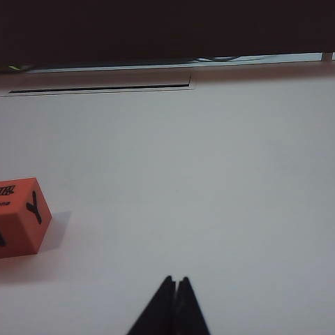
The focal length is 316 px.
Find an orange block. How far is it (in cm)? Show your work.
Location: (13, 217)
Edges: (10, 180), (18, 256)
Apparent size = sqrt((18 - 10)**2 + (256 - 180)**2) = 76 px
Actual size ~ 6.9 cm
Depth = focal length * actual size / apparent size = 316 * 6.9 / 76 = 28.7 cm
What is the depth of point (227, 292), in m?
0.247
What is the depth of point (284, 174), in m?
0.375
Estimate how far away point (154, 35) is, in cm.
70.3
